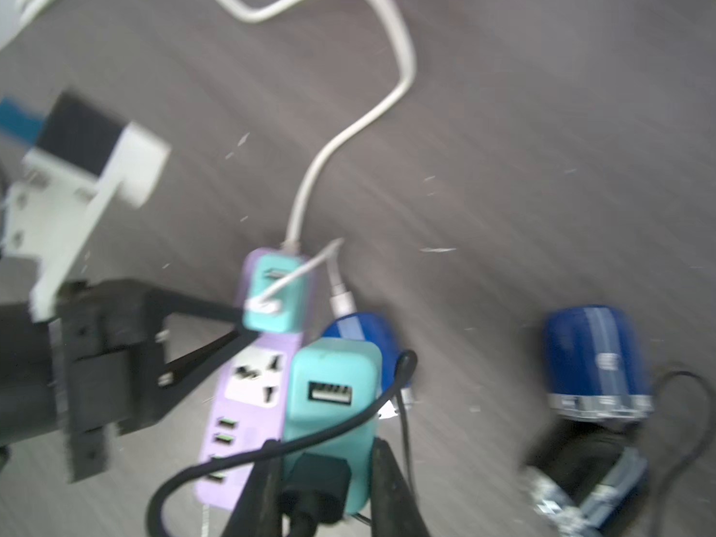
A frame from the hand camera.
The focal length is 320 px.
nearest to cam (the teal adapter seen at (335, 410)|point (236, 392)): The teal adapter seen at (335, 410)
